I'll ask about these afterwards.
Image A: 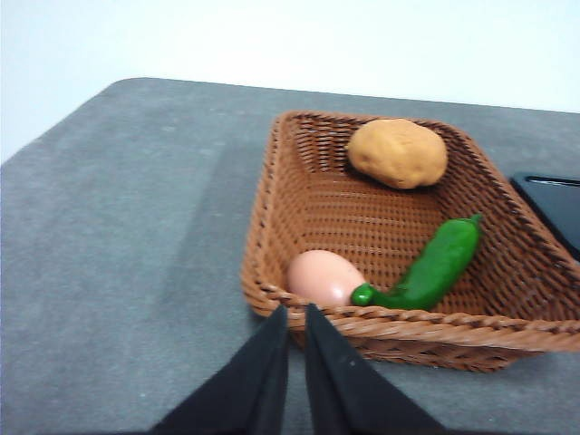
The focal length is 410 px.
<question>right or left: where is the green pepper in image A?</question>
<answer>right</answer>
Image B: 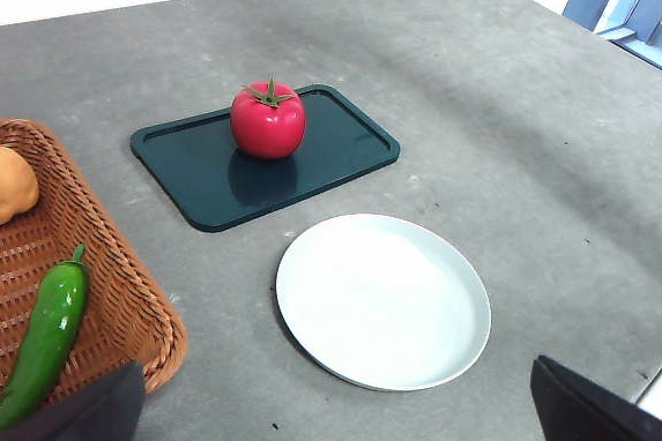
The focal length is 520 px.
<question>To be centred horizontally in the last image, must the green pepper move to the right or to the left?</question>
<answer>right</answer>
